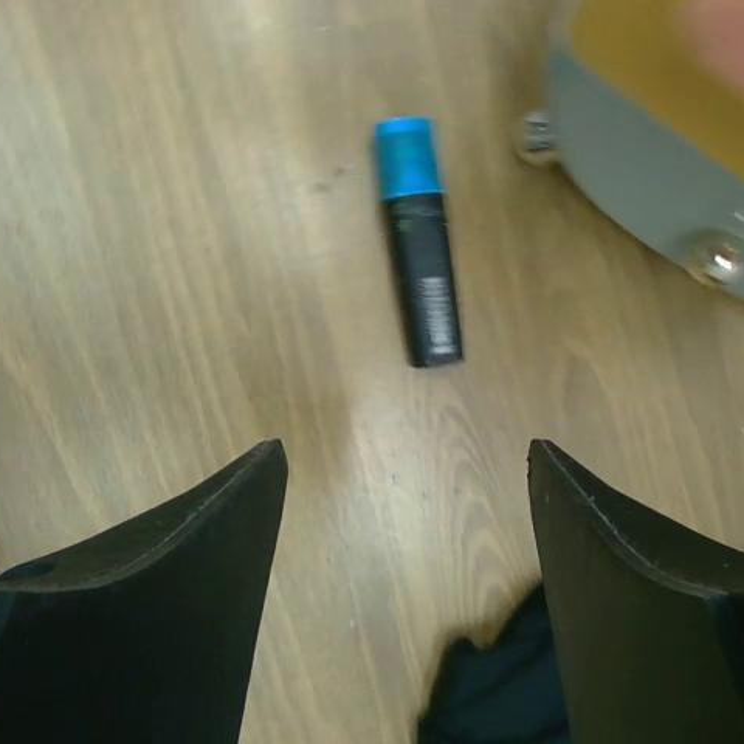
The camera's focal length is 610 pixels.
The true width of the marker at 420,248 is 26mm.
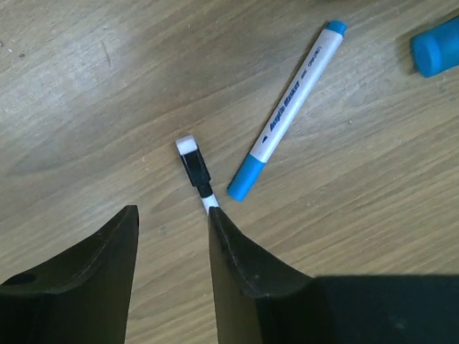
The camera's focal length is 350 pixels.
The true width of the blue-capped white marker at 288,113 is 13mm.
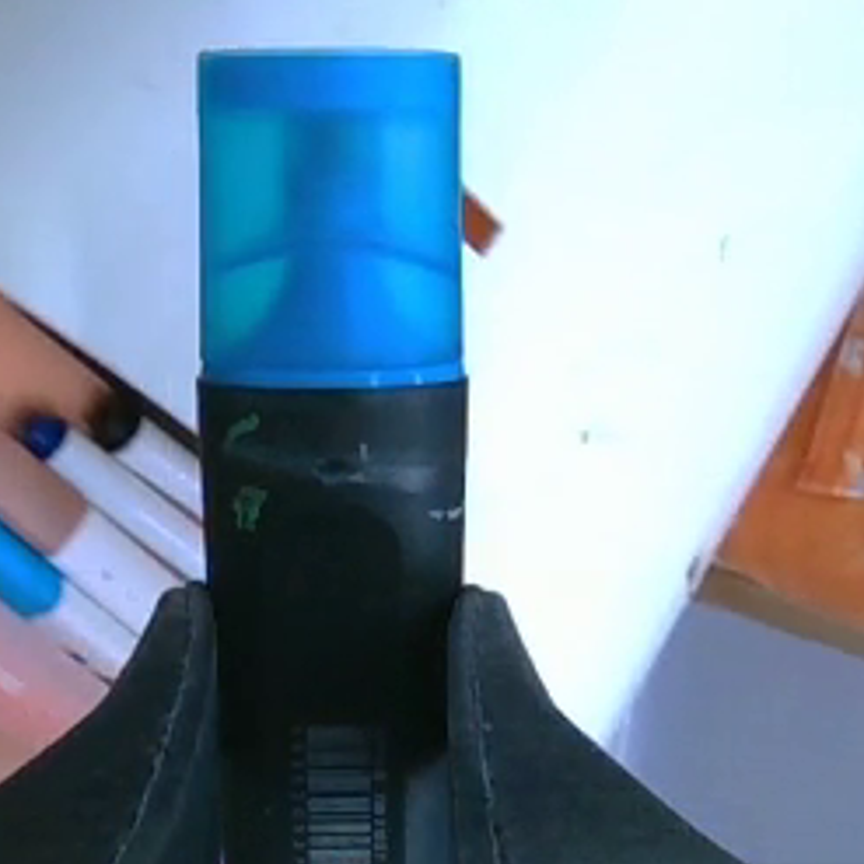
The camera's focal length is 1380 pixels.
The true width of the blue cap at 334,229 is 25mm.
